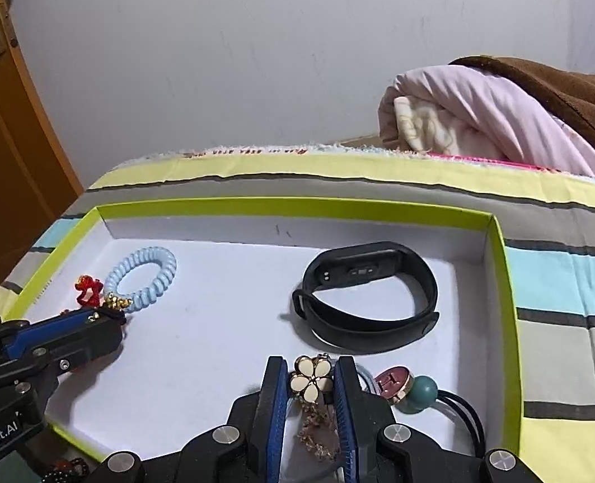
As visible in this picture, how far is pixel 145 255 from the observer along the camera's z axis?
21.9 centimetres

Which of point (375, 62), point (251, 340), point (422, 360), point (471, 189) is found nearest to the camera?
point (422, 360)

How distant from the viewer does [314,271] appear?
16.1cm

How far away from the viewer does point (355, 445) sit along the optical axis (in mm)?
68

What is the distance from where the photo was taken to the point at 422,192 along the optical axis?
226 millimetres

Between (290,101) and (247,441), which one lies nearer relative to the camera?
(247,441)

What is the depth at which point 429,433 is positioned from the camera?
0.360ft

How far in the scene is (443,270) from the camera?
0.169 metres

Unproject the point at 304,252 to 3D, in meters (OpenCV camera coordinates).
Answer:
(0.004, 0.007, 0.198)

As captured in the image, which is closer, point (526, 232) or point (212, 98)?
point (526, 232)

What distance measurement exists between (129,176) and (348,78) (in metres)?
0.967

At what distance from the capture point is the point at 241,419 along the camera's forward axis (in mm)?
80

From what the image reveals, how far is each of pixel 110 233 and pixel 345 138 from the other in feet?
3.645

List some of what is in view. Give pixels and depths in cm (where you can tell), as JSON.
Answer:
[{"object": "cream flower ornament", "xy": [310, 379], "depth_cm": 11.1}, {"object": "black elastic", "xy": [414, 391], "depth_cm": 11.5}, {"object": "black fitness band", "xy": [369, 298]}]

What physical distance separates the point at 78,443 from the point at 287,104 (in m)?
1.181

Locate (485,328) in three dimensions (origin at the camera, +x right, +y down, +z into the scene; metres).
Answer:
(0.086, 0.038, 0.137)

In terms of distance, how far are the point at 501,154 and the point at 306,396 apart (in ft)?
1.339

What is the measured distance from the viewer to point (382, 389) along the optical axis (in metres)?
0.122
